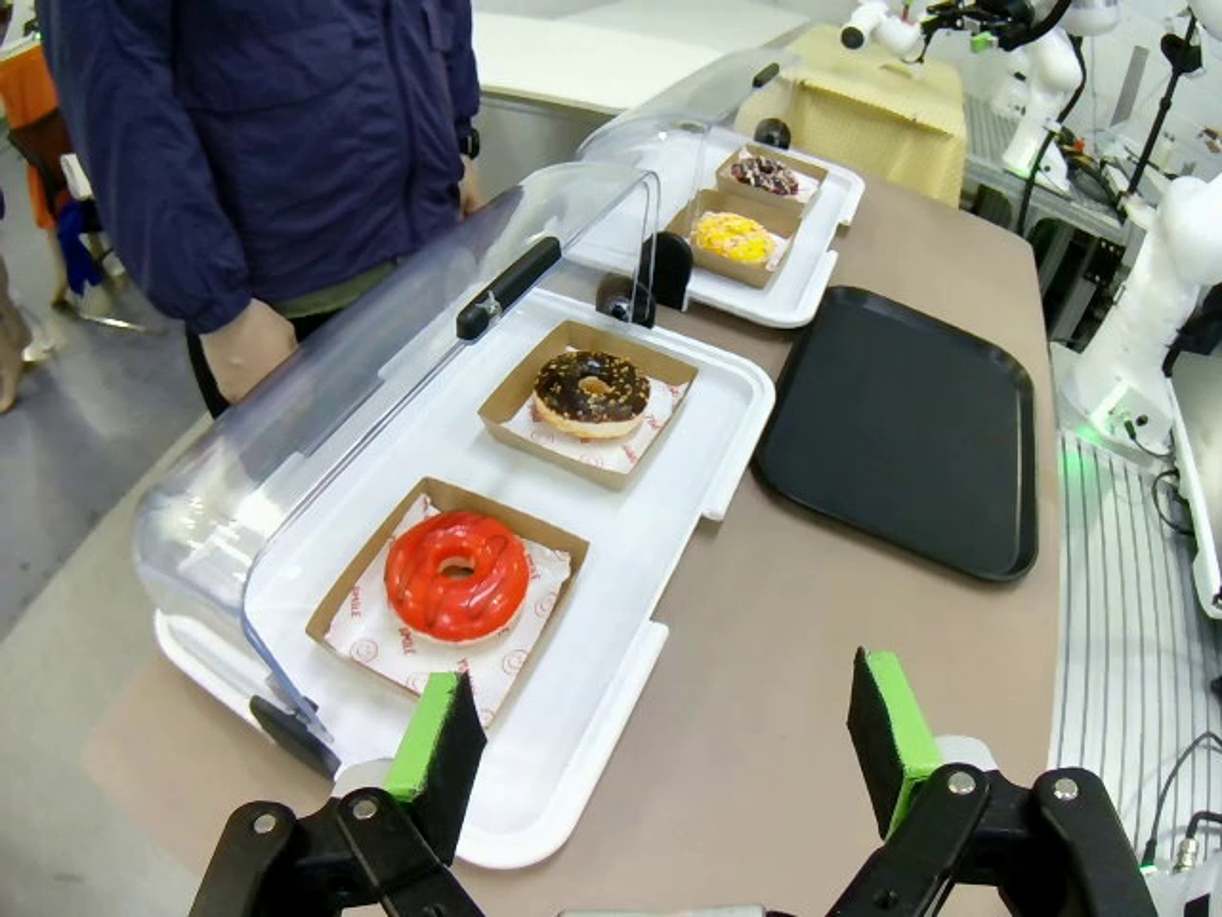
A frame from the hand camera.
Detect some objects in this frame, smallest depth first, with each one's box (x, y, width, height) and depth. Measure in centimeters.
clear plastic cover: [136, 164, 521, 573]; 27.2 cm
white plastic tray: [158, 290, 617, 577]; 39.3 cm
red glazed donut: [386, 510, 143, 132]; 42.7 cm
chocolate donut: [533, 352, 116, 87]; 55.0 cm
cardboard tray: [477, 321, 222, 168]; 55.0 cm
black tray: [756, 287, 281, 294]; 60.5 cm
white plastic tray: [1167, 380, 55, 239]; 63.8 cm
white plastic tray: [571, 128, 294, 201]; 70.7 cm
yellow donut: [693, 212, 82, 52]; 73.3 cm
cardboard tray: [666, 189, 134, 99]; 83.6 cm
chocolate donut: [731, 157, 69, 40]; 86.9 cm

